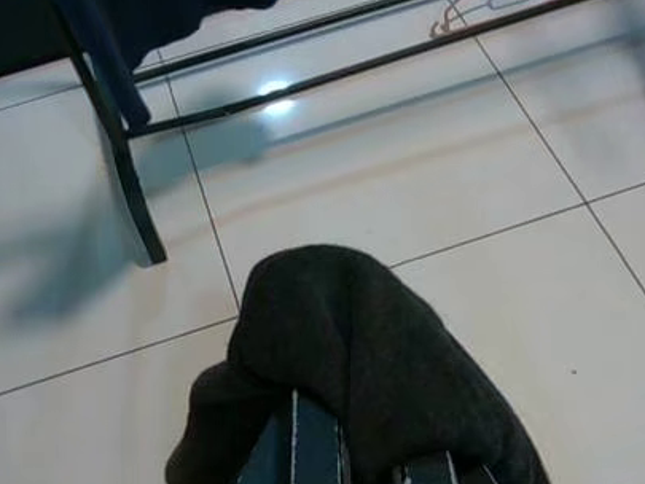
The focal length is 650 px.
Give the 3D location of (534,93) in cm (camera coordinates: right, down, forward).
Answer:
(33.7, -23.6, 106.7)

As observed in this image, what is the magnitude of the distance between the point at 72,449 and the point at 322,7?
2.768 ft

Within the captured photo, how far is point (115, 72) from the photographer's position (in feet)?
2.19

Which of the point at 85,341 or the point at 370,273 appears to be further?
the point at 85,341

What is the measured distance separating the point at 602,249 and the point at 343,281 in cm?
90.1

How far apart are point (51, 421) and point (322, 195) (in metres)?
0.49

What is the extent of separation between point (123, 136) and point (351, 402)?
818 mm

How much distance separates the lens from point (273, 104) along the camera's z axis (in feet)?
3.53

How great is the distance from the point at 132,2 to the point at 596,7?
0.83 m

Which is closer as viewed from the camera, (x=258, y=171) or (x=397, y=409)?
(x=397, y=409)

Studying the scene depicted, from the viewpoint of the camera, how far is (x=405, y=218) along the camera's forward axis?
0.95m

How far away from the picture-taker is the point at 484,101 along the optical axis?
1.06 metres

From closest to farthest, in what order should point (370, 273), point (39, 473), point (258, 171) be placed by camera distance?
point (370, 273) → point (39, 473) → point (258, 171)

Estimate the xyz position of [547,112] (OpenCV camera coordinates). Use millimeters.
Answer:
(351, -202, 1046)

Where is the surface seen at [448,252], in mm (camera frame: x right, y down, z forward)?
(176, 16, 923)

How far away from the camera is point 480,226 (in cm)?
94.3

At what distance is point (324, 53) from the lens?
112.9cm

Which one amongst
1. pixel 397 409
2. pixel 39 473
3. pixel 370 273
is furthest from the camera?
pixel 39 473

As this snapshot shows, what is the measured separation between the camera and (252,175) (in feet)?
3.29

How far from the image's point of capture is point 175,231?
963mm

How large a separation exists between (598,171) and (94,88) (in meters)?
0.71

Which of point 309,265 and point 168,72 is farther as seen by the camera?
point 168,72

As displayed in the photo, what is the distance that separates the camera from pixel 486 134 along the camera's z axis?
3.369ft
